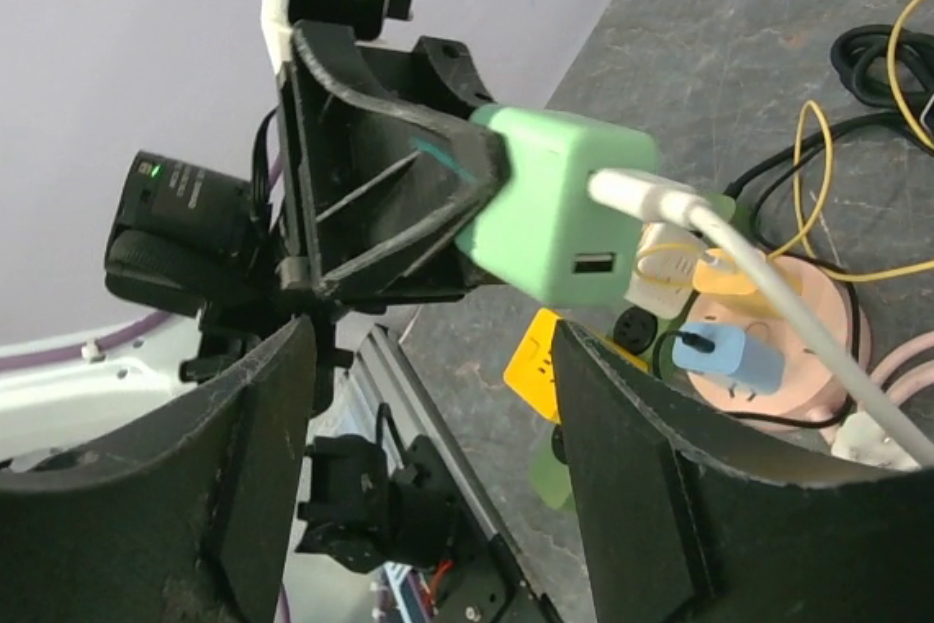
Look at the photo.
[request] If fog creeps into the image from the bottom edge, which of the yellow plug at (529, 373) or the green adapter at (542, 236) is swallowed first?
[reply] The yellow plug.
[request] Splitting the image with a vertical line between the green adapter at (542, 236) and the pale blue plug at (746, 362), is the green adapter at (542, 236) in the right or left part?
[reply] Left.
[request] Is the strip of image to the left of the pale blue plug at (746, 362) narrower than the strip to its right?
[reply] No.
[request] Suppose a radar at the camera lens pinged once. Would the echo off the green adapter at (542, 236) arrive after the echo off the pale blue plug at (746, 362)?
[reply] No.
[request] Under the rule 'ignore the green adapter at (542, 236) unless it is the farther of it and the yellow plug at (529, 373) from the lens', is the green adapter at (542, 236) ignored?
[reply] Yes.
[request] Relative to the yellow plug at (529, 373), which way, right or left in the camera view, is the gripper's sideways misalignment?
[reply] Left.
